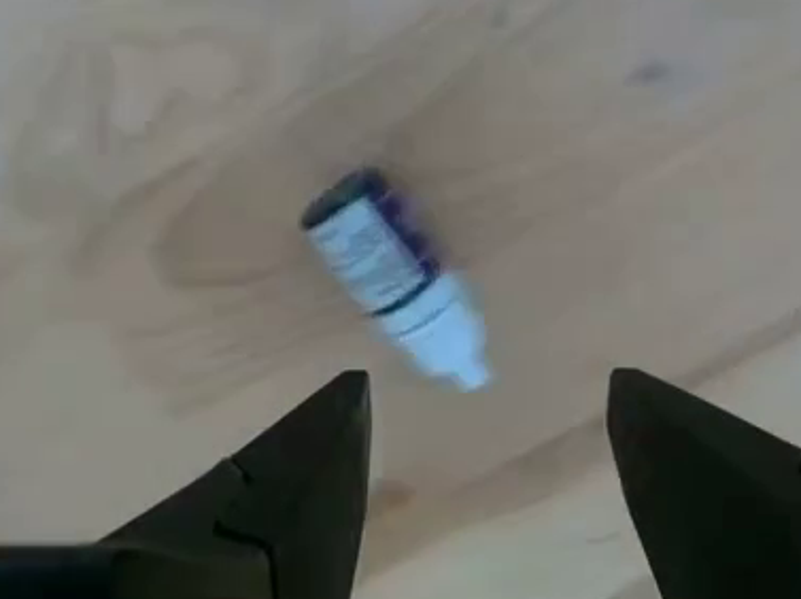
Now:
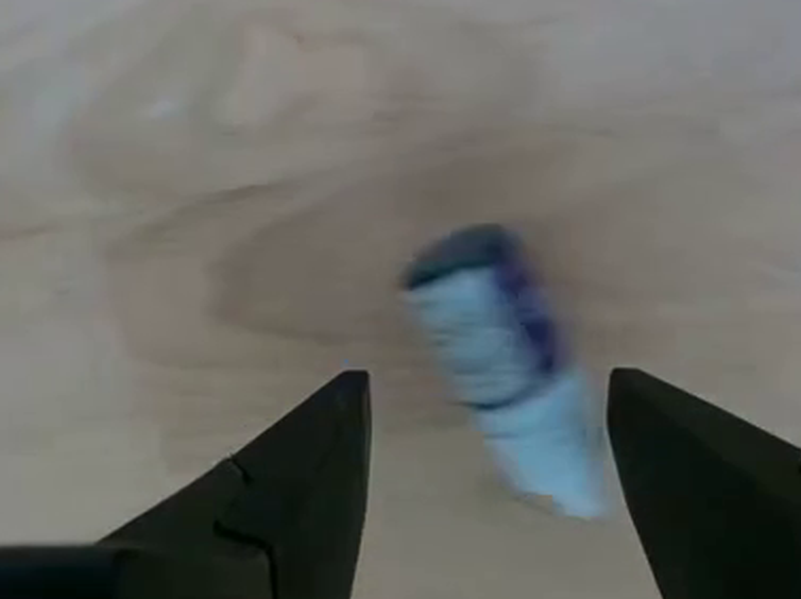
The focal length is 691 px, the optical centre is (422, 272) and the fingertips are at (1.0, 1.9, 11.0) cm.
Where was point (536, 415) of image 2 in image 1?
[424, 307]
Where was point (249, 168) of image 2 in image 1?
[153, 162]
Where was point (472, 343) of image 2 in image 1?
[366, 261]
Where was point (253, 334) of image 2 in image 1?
[202, 292]
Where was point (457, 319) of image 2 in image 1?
[351, 244]
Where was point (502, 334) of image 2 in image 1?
[388, 250]
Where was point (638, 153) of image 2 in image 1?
[451, 53]
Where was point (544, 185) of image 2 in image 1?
[387, 103]
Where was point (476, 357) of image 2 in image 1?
[371, 271]
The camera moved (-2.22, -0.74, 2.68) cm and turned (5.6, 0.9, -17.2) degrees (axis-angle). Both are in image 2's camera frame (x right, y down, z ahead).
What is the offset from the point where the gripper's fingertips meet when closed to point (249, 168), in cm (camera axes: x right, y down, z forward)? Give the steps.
Same point in image 1: (153, 162)
Lens distortion: small
With the camera's turn undone = (153, 162) rotated by (-5.6, -0.9, 17.2) degrees = (179, 154)
Shift in x = 179 - 249 = -70 px
Pixels from centre = 179 - 422 = -243 px
Depth = (focal length * move right - pixels from centre * move ahead) / shift = (691 * (-2.22) - (-243) * 2.68) / (-70) = (-1534.02 - (-651.24)) / (-70) = -882.78 / (-70) = 12.6 cm
Right of the camera = (x - centre x) * depth / focal length = (249 - 422) * 12.6 / 691 = -3.2 cm
Down from the camera = (y - centre y) * depth / focal length = (168 - 272) * 12.6 / 691 = -1.9 cm
Offset = (right, down, depth) - fingertips = (-3.2, -1.9, 12.6) - (1.0, 1.9, 11.0) = (-4.2, -3.8, 1.6) cm
Would closing now pinch that exact spot? no
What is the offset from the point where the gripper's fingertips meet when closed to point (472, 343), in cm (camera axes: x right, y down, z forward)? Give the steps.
Same point in image 1: (366, 261)
Lens distortion: small
With the camera's turn undone = (366, 261) rotated by (-5.6, -0.9, 17.2) degrees = (351, 310)
Shift in x = 351 - 472 = -121 px
Pixels from centre = 351 - 422 = -71 px
Depth = (focal length * move right - pixels from centre * move ahead) / shift = (691 * (-2.22) - (-71) * 2.68) / (-121) = (-1534.02 - (-190.28)) / (-121) = -1343.74 / (-121) = 11.1 cm
Right of the camera = (x - centre x) * depth / focal length = (472 - 422) * 11.1 / 691 = 0.8 cm
Down from the camera = (y - centre y) * depth / focal length = (343 - 272) * 11.1 / 691 = 1.1 cm
Offset = (right, down, depth) - fingertips = (0.8, 1.1, 11.1) - (1.0, 1.9, 11.0) = (-0.2, -0.8, 0.1) cm
Would closing now pinch that exact spot? yes
